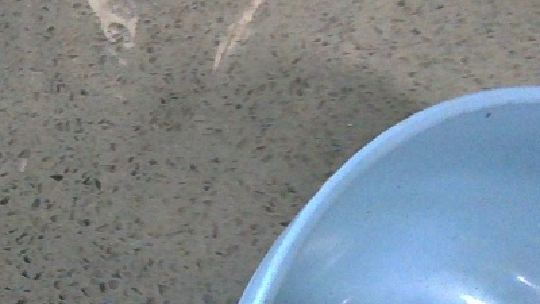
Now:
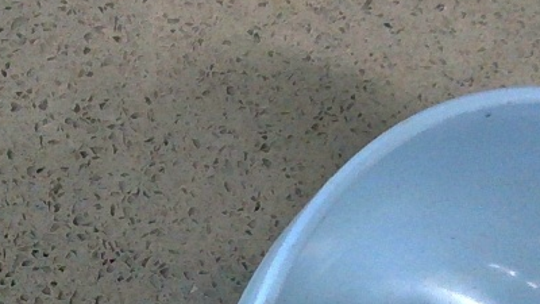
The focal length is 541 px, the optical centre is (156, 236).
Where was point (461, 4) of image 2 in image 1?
out of view
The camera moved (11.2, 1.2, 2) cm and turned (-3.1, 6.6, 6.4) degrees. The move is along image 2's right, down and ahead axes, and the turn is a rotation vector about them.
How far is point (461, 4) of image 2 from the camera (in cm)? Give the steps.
In image 1: out of view, so can't triangulate
Estimated depth ≈ 20.0 cm
